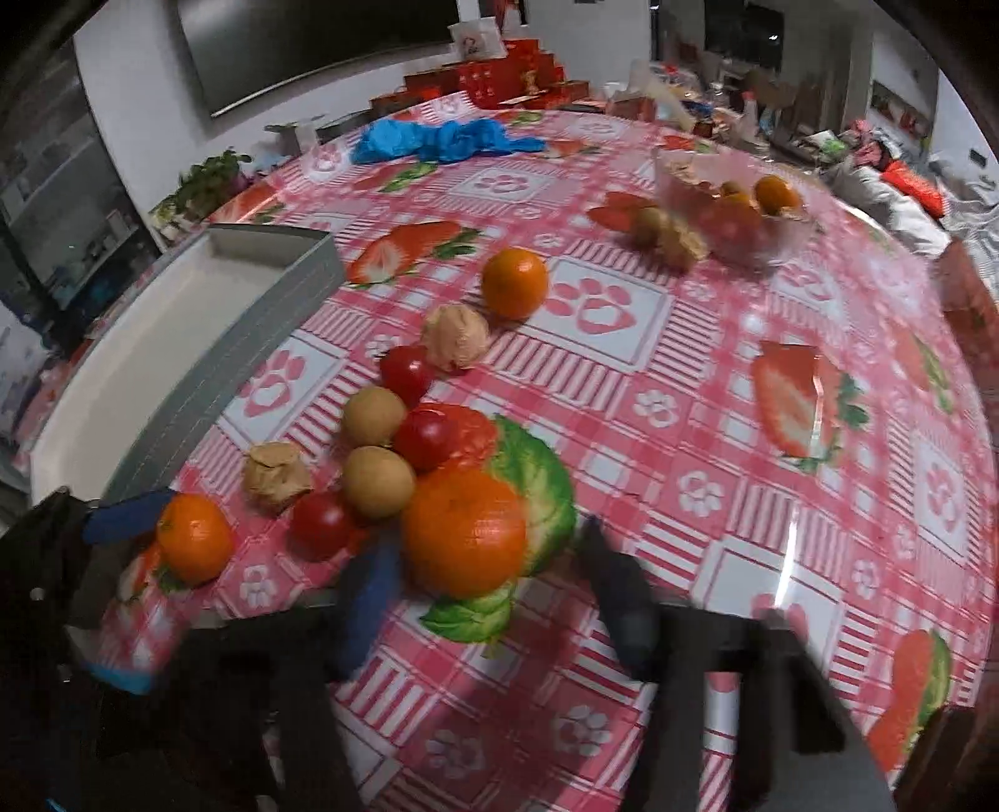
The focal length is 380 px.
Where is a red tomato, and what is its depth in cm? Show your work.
Pixel: (407, 373)
Edges: (387, 351), (428, 387)
Size in the image = sqrt((428 - 387)**2 + (387 - 351)**2) = 55 px
Real size ~ 2.3 cm
Distance = focal length * real size / size in the image = 380 * 2.3 / 55 = 15.9 cm
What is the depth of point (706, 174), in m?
0.219
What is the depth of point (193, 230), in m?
0.262
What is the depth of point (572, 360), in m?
0.168
